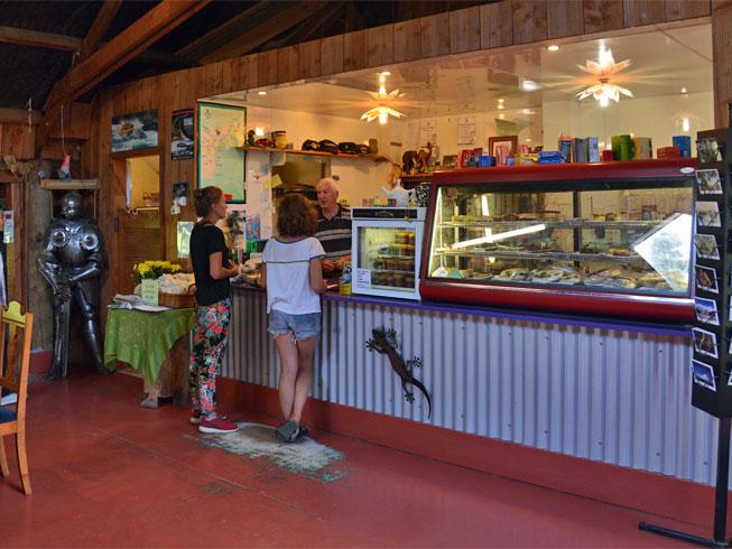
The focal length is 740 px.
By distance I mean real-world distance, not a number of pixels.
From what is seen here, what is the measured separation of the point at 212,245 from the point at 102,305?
129 inches

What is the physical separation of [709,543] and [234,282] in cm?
389

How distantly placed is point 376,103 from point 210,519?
16.6ft

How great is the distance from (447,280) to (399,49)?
175 cm

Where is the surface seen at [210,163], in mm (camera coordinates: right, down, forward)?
(-1426, -1020, 6730)

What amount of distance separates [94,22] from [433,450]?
16.2 feet

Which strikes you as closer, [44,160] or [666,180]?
[666,180]

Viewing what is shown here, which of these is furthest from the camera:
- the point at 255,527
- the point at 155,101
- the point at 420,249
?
the point at 155,101

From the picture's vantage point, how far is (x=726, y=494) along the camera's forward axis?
347cm

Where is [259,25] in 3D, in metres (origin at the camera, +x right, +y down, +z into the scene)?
(-1.04, -2.45, 7.22)

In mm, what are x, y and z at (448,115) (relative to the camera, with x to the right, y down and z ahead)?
(1000, -1912, 8903)

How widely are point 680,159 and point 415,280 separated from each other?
1770 mm

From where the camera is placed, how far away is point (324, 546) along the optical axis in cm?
354

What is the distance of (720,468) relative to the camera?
11.3 feet

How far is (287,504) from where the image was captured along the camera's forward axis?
4038 mm

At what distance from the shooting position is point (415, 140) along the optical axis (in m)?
9.30

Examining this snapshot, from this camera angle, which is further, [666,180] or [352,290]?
[352,290]

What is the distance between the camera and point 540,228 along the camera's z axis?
445 centimetres

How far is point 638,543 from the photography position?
353 cm

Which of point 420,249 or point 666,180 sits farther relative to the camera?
point 420,249

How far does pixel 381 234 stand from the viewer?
511 centimetres

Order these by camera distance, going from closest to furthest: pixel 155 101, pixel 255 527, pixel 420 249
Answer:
pixel 255 527 → pixel 420 249 → pixel 155 101

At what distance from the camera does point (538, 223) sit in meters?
4.46
